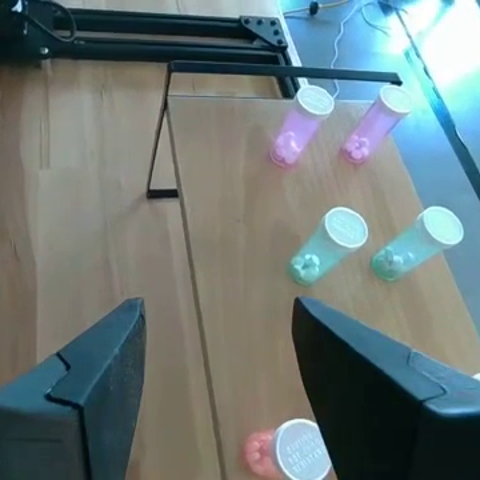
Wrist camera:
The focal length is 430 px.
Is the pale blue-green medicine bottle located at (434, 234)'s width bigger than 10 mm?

yes

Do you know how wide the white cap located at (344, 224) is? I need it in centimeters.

I'd put it at 3 cm.

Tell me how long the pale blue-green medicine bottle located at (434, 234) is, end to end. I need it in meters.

around 0.06 m

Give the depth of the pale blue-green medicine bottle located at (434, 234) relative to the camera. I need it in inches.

It's roughly 10 in from the lens.

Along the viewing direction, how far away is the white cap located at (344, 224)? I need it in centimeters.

Maybe 25 cm.

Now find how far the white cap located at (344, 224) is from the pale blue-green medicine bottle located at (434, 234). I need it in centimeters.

About 6 cm apart.

